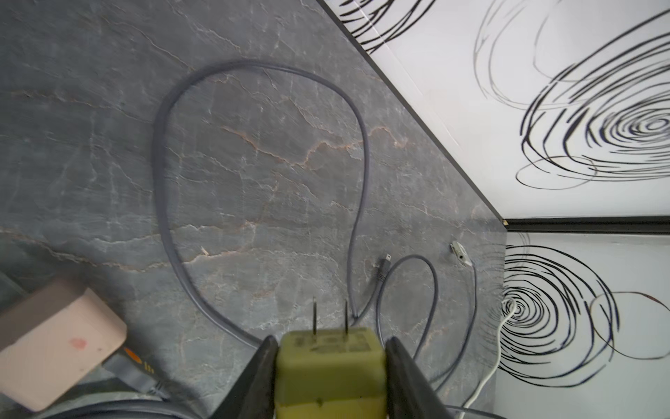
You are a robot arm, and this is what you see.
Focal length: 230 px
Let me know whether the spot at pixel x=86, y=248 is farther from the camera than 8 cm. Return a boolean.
True
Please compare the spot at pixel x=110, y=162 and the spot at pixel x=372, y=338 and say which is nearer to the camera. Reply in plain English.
The spot at pixel x=372, y=338, by the look of it.
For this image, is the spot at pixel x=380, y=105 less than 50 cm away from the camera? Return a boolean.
True
